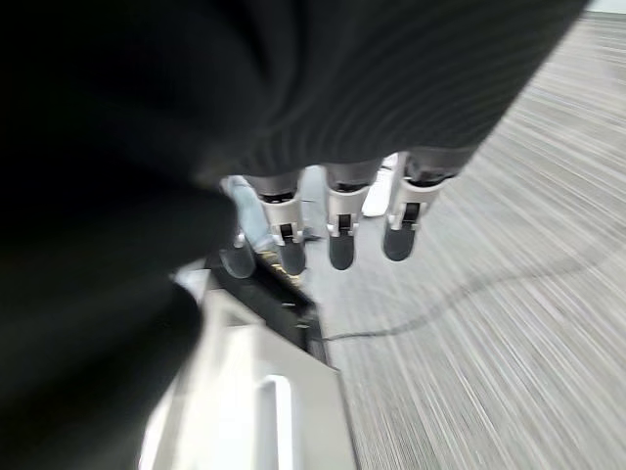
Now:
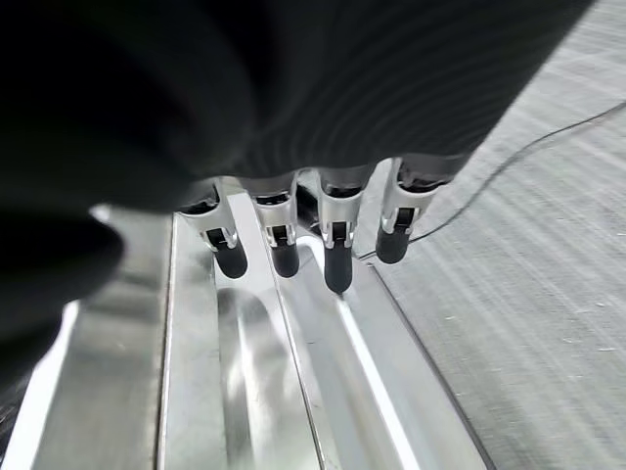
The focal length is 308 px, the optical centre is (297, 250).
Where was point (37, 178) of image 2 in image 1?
on the gripper
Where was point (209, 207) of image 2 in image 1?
on the gripper
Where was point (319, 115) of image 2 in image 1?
on the gripper
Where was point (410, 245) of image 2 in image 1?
[380, 337]
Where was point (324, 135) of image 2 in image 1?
on the gripper
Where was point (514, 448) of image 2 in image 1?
out of view
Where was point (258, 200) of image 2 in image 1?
on the gripper
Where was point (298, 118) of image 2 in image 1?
on the gripper
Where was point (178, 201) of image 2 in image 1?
on the gripper
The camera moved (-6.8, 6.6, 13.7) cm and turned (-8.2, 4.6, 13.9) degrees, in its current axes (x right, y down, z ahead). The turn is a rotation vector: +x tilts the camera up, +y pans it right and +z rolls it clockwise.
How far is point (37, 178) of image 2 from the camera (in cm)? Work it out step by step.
Same point in image 1: it moves with the camera, so can't triangulate
Estimated depth ≈ 5.1 cm
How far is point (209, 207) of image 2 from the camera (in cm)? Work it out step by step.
Same point in image 1: it moves with the camera, so can't triangulate
Estimated depth ≈ 11.5 cm
